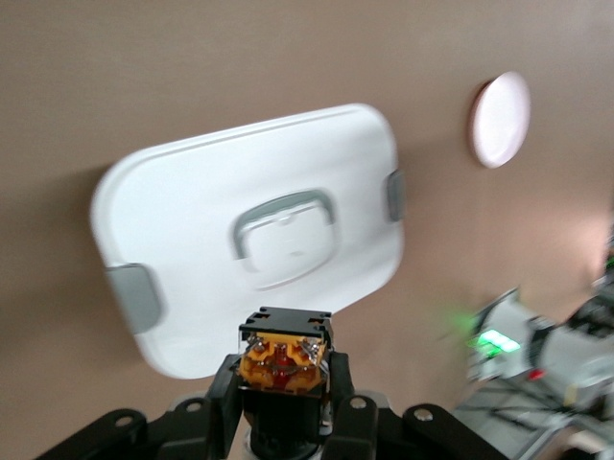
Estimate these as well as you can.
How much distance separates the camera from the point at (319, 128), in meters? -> I'd estimate 0.388 m.
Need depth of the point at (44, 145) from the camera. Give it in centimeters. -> Close to 38.9 cm.
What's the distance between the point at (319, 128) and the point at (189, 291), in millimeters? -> Estimated: 210 mm.
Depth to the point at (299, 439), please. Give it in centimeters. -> I'd say 13.7 cm.
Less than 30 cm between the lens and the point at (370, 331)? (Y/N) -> N.
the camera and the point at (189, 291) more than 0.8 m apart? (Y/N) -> N.
